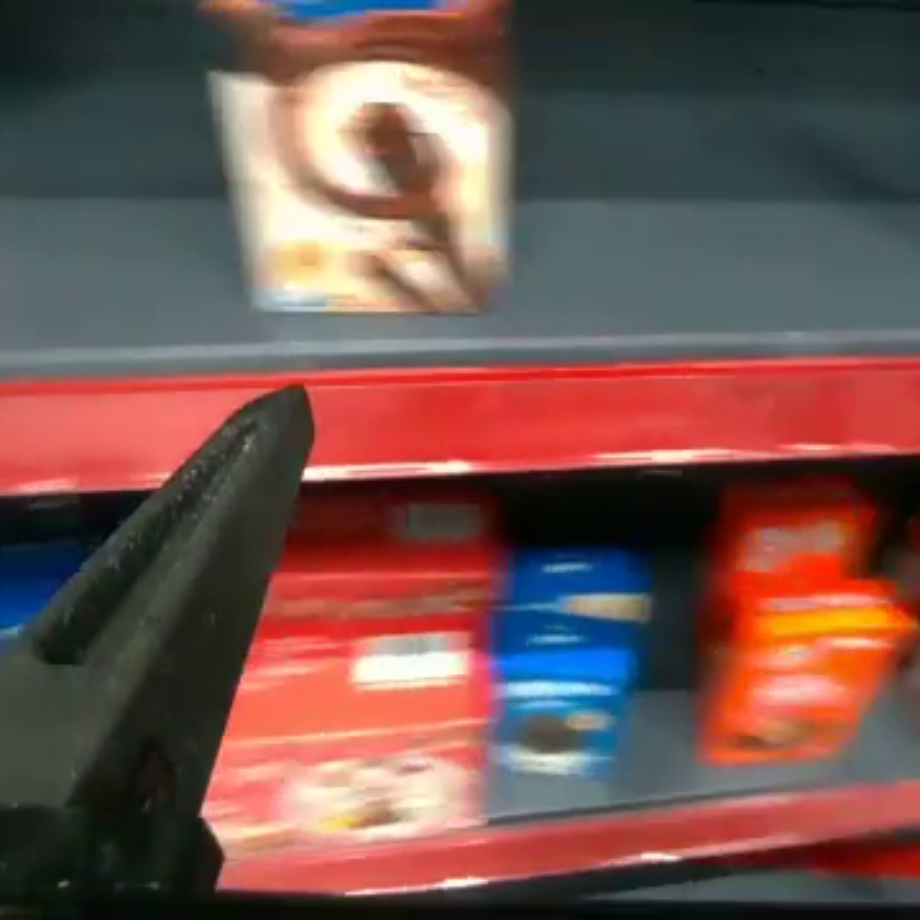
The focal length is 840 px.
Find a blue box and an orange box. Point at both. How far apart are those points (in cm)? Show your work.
Blue box: at (573, 617), depth ~ 58.5 cm
Orange box: at (806, 660), depth ~ 57.5 cm
Difference in the image plane ~ 16.2 cm
Depth difference = 58.5 - 57.5 = 1.0 cm
Straight-line distance = sqrt(difference in the image plane**2 + depth difference**2) = sqrt(16.2**2 + 1.0**2) = 16.2 cm
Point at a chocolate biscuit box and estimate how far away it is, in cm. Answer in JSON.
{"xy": [361, 106], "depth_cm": 27.3}
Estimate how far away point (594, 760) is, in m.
0.621
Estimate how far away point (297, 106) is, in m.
0.272
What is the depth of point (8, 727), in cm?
7.2
